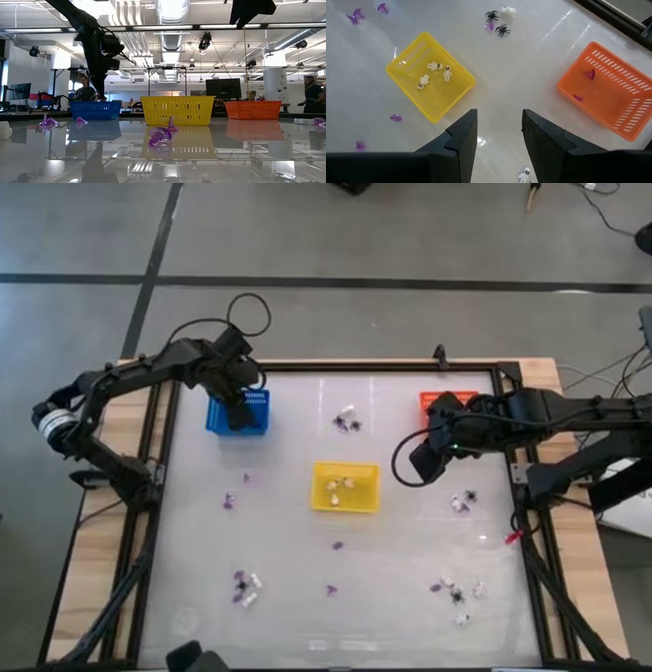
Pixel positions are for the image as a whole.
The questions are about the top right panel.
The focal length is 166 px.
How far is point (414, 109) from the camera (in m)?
0.363
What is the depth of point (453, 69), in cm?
36.3
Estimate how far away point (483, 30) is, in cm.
38.2
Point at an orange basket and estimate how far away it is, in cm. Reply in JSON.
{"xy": [606, 96], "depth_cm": 33.6}
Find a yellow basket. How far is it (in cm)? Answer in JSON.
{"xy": [430, 76], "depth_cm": 36.7}
